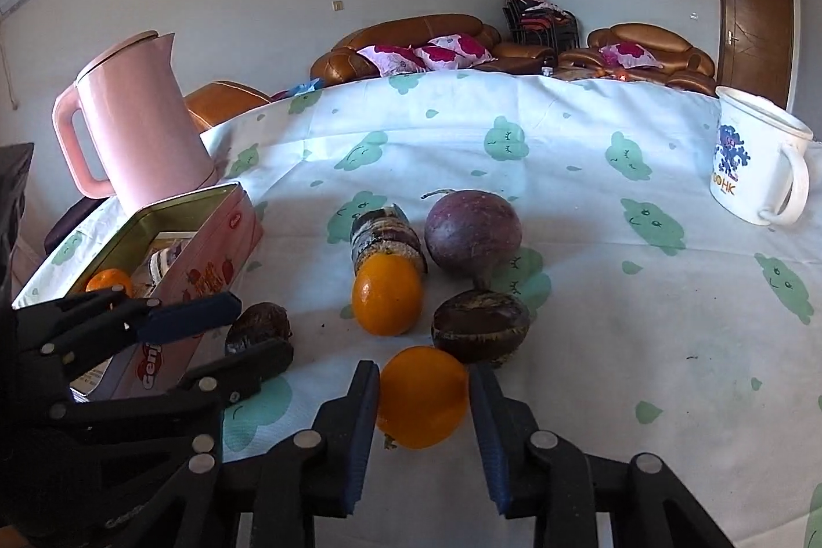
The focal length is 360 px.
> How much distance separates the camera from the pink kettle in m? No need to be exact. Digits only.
0.30
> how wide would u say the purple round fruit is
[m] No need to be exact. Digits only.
0.05
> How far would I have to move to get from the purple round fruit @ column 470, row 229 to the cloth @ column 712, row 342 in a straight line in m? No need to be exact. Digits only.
0.14
